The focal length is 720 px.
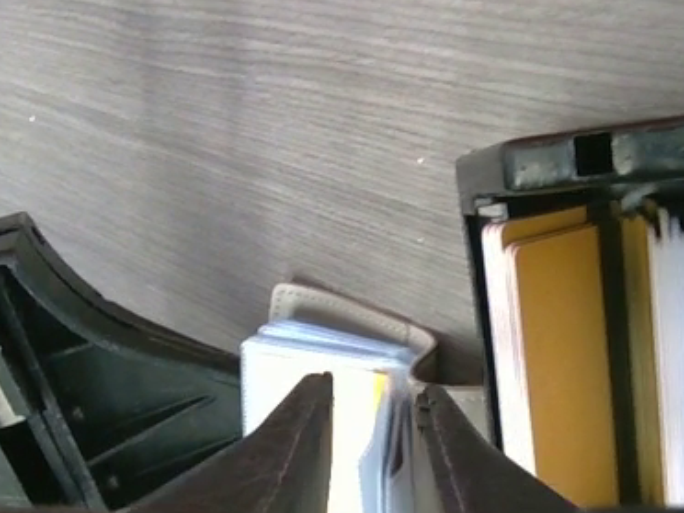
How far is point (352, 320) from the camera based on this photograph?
0.261 metres

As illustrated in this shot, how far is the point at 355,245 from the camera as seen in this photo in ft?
0.836

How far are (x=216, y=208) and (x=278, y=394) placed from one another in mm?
89

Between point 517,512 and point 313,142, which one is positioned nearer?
point 517,512

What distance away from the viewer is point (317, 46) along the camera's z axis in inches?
9.92

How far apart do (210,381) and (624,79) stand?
16.4 cm

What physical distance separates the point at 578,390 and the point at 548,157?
7.1cm

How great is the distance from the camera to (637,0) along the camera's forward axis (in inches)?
7.14

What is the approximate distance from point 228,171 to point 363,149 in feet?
0.227

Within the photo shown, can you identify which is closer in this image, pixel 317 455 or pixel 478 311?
pixel 317 455

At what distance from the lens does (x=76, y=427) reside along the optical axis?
233 mm

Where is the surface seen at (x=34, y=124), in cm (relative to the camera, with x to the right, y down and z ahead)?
(-15.7, -6.7, 38.2)

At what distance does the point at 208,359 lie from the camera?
257 mm

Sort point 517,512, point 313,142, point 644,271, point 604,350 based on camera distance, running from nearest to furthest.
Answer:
point 517,512 → point 644,271 → point 604,350 → point 313,142

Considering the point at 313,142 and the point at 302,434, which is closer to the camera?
the point at 302,434

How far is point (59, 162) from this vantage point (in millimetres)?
372

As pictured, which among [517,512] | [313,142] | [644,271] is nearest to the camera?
[517,512]

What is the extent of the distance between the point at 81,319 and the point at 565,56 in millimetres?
162

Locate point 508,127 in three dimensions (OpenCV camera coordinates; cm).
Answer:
(4.9, -3.7, 21.0)

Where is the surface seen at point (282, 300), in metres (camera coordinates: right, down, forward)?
(-0.023, 0.018, 0.284)

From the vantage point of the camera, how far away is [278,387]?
25.1 centimetres

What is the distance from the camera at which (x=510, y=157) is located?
12.6 cm
